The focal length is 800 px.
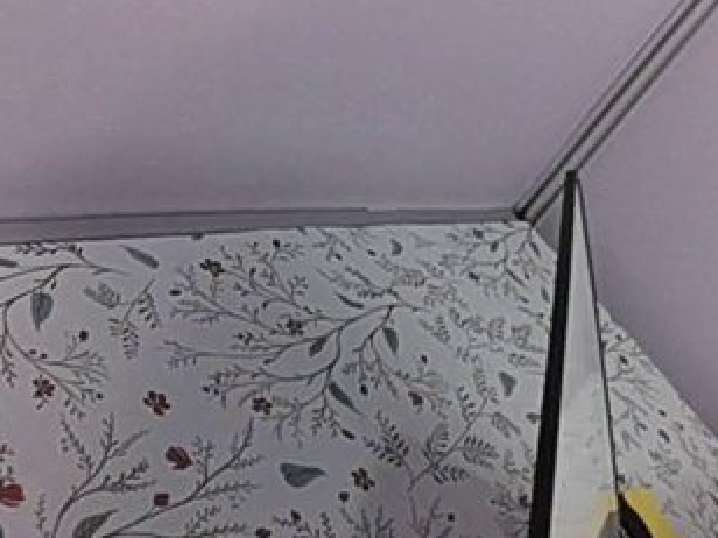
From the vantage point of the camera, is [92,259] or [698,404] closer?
[92,259]

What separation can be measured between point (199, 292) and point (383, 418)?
0.521 feet

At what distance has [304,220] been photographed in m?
0.698

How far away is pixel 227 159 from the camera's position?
24.50 inches

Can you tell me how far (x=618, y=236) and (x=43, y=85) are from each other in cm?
71.2

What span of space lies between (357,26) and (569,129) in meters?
0.429

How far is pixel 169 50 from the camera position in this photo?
50.2 centimetres

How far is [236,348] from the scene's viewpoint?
537mm

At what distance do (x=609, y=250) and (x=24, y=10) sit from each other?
750 millimetres

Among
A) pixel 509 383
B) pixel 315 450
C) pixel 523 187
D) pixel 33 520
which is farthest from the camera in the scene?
pixel 523 187

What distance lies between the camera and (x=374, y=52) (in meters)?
0.625

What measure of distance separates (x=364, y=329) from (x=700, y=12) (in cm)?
56.4

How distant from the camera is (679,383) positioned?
893 millimetres

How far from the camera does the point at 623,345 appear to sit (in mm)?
852

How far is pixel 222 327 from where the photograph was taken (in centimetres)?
54.5

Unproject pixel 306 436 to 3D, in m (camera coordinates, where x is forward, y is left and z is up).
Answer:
(0.509, 0.035, -0.108)

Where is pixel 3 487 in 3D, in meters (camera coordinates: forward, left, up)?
(0.368, 0.183, -0.107)

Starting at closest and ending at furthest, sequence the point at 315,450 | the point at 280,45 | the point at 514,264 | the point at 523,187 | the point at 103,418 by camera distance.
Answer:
1. the point at 103,418
2. the point at 315,450
3. the point at 280,45
4. the point at 514,264
5. the point at 523,187

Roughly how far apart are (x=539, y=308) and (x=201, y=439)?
0.457 meters

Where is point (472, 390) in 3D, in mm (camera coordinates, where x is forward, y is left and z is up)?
(641, -92, -99)

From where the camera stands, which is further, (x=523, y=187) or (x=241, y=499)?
(x=523, y=187)

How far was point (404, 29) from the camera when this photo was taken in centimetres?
62.0
